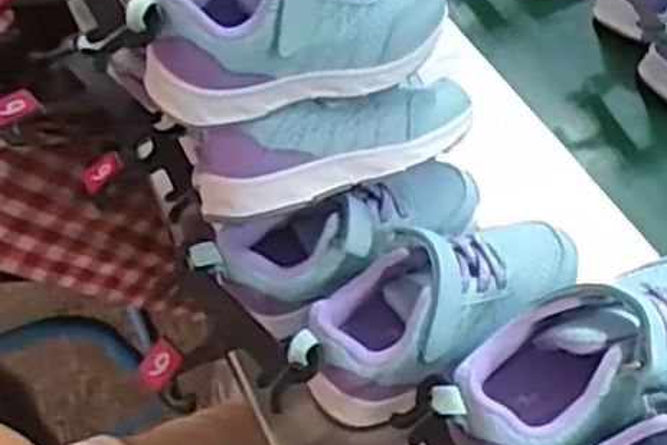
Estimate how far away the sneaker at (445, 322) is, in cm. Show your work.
Opposite edges: (318, 406), (553, 225)
Actual size across the view ≈ 15.1 cm
Apparent size = √((553 - 318)² + (406 - 225)²) = 297 px
Focal length ≈ 910 px
Depth = focal length × actual size / apparent size = 910 × 15.1 / 297 = 46.3 cm
